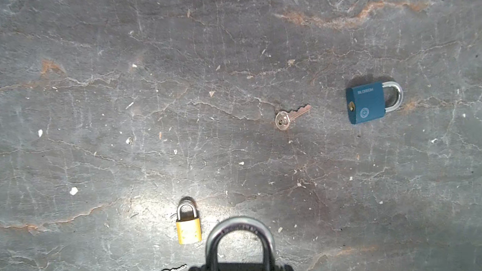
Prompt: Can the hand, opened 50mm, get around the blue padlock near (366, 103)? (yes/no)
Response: yes

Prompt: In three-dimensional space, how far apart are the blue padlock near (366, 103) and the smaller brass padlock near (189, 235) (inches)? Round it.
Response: About 9in, straight-line.

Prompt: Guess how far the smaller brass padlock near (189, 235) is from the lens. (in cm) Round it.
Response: That's 24cm.

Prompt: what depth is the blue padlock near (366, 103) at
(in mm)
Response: It's about 244mm away.

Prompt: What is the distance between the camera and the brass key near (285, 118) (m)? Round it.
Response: 0.25m from the camera.

